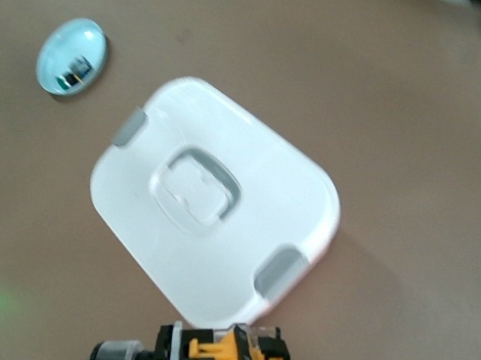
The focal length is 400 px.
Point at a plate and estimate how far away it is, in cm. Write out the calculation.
Location: (74, 53)
Opposite edges: (42, 87), (101, 28)
Span in pixels = sqrt((101 - 42)^2 + (87 - 28)^2) = 83 px
Actual span ≈ 18.5 cm
Depth = focal length * actual span / span in pixels = 400 * 18.5 / 83 = 89.2 cm
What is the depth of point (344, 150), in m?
0.61
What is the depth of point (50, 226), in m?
0.80
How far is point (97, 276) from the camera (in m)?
0.73
